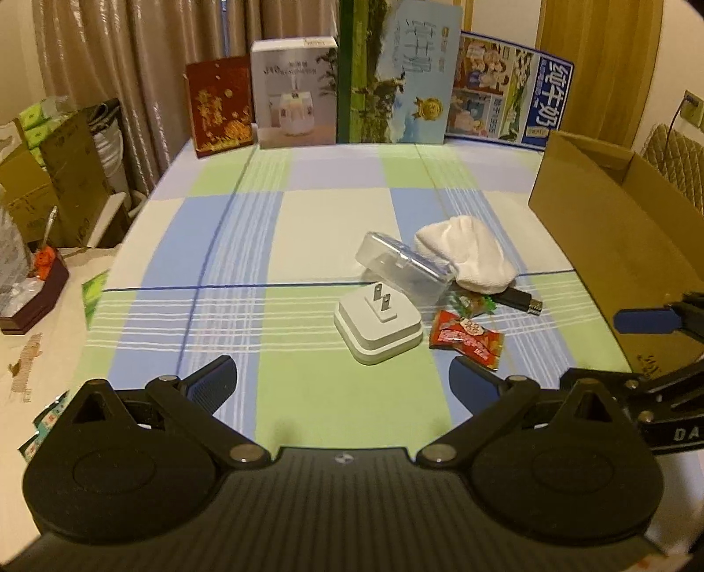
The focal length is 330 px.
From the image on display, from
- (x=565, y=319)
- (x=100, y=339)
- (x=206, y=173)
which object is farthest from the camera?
(x=206, y=173)

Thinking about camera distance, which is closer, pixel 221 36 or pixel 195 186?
pixel 195 186

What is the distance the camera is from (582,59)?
0.506 metres

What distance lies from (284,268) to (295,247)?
0.034m

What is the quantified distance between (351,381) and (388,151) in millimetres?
420

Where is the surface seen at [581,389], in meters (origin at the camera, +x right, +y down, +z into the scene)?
(0.070, 0.033, 0.075)

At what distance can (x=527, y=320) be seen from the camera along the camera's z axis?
0.296 m

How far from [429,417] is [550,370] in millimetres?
131

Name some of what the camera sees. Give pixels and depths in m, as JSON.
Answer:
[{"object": "bench", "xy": [308, 211], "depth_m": 0.407}, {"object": "white plug adapter", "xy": [377, 328], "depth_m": 0.256}]

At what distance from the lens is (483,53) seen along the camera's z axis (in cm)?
45.7

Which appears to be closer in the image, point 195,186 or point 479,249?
point 479,249

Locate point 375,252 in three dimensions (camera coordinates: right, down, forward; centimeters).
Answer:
(2.8, -2.4, 28.9)

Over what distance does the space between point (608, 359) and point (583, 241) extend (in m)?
0.147

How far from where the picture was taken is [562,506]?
37 mm

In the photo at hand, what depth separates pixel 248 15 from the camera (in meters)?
0.964

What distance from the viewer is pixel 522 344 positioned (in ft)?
0.905

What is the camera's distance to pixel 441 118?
52.5cm

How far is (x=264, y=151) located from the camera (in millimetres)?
525
